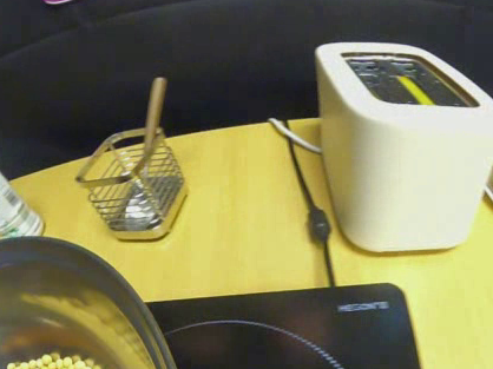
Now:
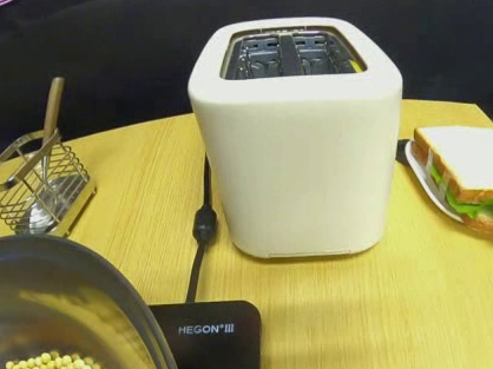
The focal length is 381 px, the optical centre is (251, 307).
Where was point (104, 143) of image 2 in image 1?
[182, 147]
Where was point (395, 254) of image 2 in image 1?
[470, 249]
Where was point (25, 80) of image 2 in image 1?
[87, 82]
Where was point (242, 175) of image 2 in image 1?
[381, 180]
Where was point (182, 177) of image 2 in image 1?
[276, 181]
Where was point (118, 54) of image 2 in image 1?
[184, 63]
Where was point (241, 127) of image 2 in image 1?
[393, 143]
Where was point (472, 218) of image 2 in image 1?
out of view
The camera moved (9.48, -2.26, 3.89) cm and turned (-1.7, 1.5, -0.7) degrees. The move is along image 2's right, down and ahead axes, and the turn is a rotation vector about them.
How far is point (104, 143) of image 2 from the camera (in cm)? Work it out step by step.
In image 1: (182, 147)
Lens distortion: too large to triangulate
Depth: about 47.9 cm
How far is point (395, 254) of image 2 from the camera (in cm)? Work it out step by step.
In image 1: (470, 249)
Lens distortion: too large to triangulate
Depth: about 28.3 cm
